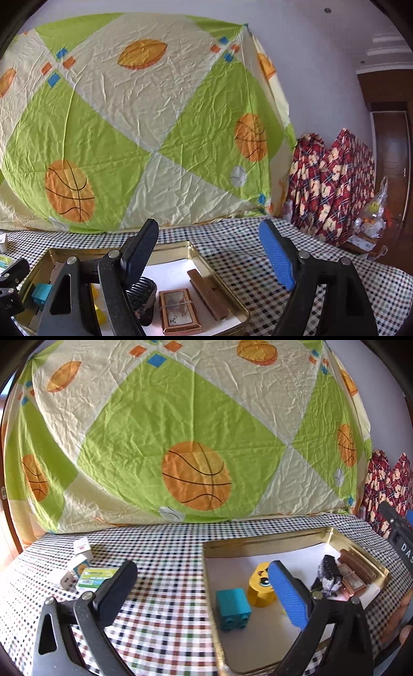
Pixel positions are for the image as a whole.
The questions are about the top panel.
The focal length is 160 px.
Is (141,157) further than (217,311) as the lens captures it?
Yes

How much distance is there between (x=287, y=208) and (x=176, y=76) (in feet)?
2.069

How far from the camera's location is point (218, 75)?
45.1 centimetres

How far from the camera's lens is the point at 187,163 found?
1.371 feet

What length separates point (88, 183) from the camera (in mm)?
309

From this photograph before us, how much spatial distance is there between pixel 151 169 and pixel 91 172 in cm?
15.6

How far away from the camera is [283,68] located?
0.582 meters

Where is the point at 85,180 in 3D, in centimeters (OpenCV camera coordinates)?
(-29.1, 2.5, 30.5)

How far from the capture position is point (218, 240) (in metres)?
0.353

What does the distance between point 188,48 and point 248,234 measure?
0.576m

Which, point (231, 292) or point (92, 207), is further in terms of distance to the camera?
point (92, 207)

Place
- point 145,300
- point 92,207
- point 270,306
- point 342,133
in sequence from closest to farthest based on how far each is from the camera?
point 145,300
point 270,306
point 92,207
point 342,133

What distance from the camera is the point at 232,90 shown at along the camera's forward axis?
0.473 meters

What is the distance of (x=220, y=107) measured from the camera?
0.456m

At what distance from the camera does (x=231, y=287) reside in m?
0.202

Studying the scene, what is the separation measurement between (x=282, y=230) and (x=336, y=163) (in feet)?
1.428

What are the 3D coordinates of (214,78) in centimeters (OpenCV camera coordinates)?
(2.6, -28.1, 44.5)
